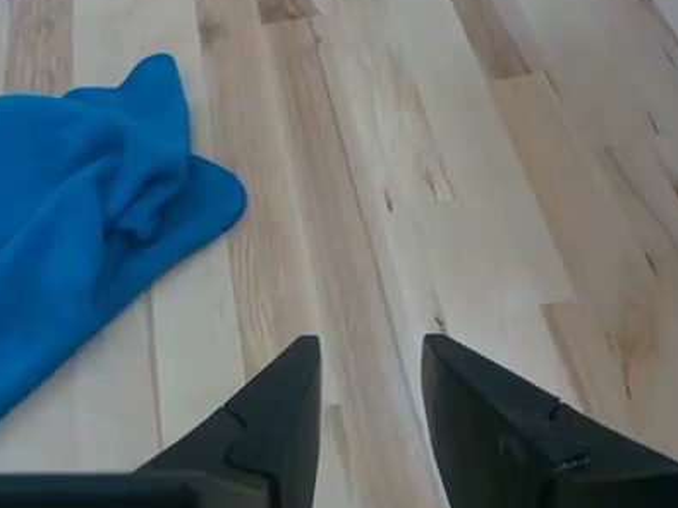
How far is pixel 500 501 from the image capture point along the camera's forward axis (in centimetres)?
7.1

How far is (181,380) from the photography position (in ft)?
0.915

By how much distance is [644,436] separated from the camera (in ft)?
0.871

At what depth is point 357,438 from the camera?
26.7 cm

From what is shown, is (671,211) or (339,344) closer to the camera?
(339,344)

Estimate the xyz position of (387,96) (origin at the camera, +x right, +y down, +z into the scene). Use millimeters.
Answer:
(30, -99, 356)

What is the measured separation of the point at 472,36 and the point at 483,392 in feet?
1.144

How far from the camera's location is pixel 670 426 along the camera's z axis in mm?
267

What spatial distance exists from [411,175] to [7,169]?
232 millimetres

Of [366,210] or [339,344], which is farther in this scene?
[366,210]

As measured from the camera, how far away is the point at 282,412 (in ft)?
0.236

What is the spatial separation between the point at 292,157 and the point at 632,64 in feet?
0.745

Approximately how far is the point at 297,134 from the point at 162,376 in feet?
0.537

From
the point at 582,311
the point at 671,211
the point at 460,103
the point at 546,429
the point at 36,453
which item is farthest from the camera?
the point at 460,103

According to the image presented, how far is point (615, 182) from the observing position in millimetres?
326

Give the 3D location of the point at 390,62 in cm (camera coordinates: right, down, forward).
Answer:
(3.3, -12.6, 36.9)

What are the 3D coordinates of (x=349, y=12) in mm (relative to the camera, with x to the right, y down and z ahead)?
(7, -168, 390)

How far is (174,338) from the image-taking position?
0.945 feet

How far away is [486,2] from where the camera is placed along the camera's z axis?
39.1cm

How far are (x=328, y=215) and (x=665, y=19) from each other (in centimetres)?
27.0

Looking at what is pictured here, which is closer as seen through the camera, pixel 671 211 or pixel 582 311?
pixel 582 311

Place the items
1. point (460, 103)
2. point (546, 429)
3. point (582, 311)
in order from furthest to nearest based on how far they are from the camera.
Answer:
point (460, 103)
point (582, 311)
point (546, 429)

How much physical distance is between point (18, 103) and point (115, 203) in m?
0.096
